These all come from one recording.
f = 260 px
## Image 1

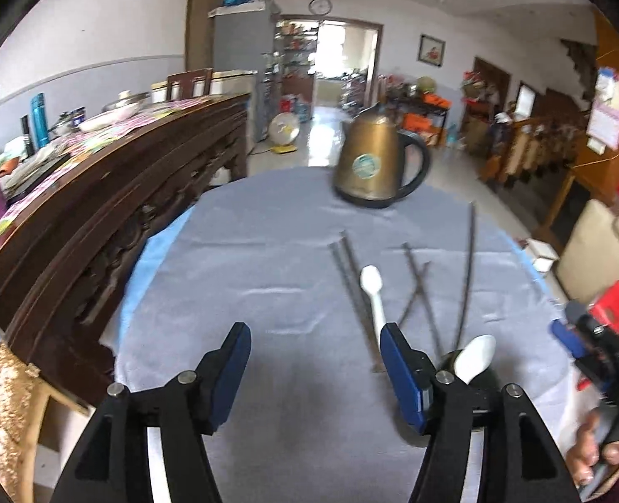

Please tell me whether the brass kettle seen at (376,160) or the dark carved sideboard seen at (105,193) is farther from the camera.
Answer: The brass kettle.
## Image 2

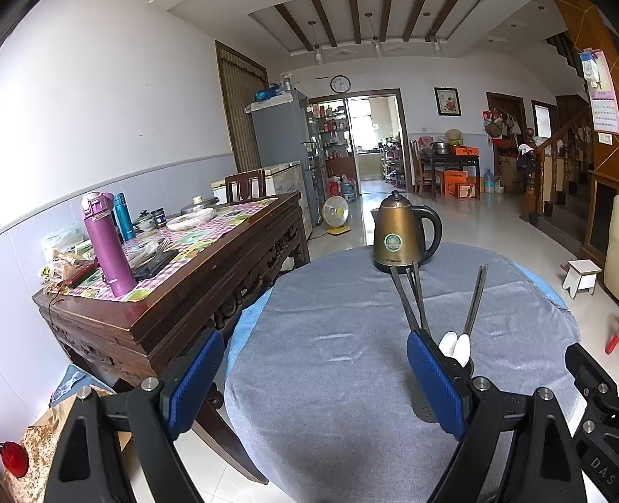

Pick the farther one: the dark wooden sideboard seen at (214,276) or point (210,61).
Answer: Point (210,61).
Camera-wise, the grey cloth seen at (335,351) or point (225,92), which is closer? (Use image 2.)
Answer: The grey cloth seen at (335,351).
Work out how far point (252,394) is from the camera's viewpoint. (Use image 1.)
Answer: 24.4 centimetres.
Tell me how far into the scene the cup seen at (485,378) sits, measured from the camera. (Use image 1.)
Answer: 17.7 centimetres.
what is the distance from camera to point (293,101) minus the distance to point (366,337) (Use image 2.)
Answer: 223.1 centimetres.
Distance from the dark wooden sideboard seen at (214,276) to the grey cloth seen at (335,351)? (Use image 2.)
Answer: 31.1 centimetres.
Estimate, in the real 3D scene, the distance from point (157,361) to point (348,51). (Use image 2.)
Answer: 477.4 centimetres.
